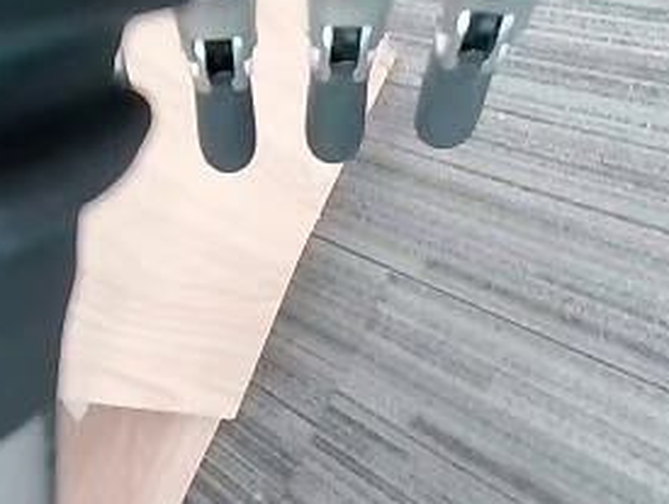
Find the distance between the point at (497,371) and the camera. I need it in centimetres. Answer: 67.0 centimetres
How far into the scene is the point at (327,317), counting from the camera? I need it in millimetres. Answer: 755 millimetres
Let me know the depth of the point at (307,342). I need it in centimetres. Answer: 75.7 centimetres
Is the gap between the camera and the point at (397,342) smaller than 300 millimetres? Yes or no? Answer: no
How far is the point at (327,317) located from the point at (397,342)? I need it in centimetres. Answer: 7.7 centimetres
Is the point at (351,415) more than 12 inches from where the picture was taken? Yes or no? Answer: yes
